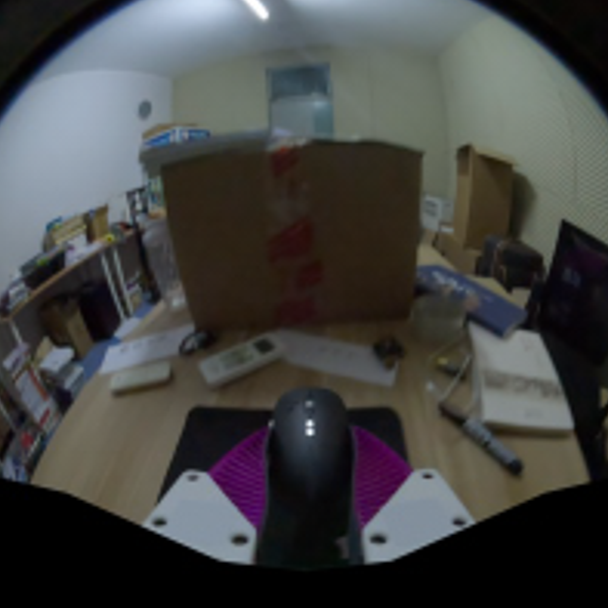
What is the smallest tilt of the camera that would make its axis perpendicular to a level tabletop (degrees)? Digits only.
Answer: 62
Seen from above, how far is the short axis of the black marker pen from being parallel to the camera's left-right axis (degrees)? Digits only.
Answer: 26
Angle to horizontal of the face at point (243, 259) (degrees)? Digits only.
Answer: 89
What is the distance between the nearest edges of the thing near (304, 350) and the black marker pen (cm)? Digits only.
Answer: 7.5
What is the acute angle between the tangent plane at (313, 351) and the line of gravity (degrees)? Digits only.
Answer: 90
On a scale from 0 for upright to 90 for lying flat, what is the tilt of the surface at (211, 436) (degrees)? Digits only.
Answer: 89
